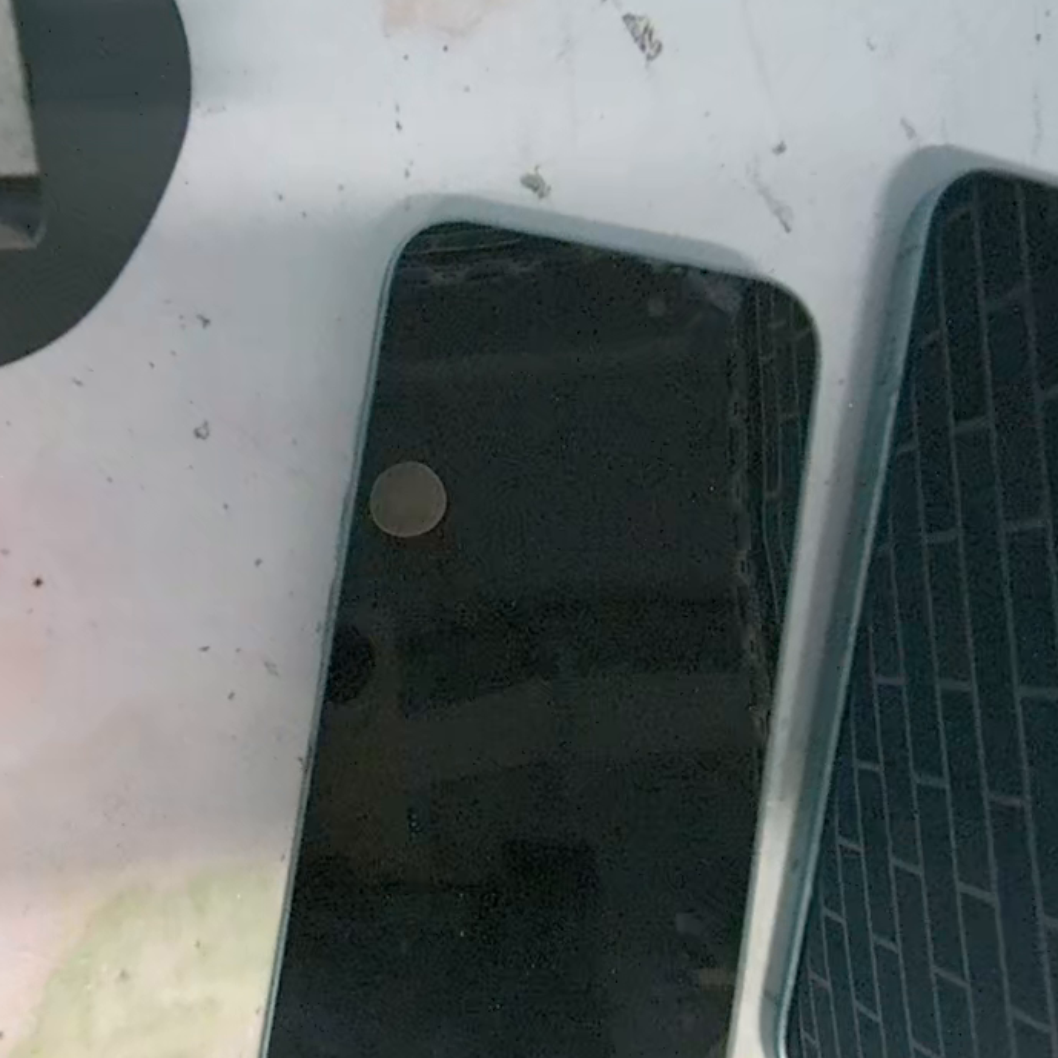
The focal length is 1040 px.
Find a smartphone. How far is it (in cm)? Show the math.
Position in the image: (529, 822)
Endpoints: (319, 719), (761, 782)
Span in the image = sqrt((761 - 319)^2 + (782 - 719)^2) = 446 px
Actual span ≈ 6.9 cm
Depth = focal length * actual span / span in the image = 1040 * 6.9 / 446 = 16.1 cm
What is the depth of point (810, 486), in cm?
17.7
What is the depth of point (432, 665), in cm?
16.0
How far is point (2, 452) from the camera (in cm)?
16.4
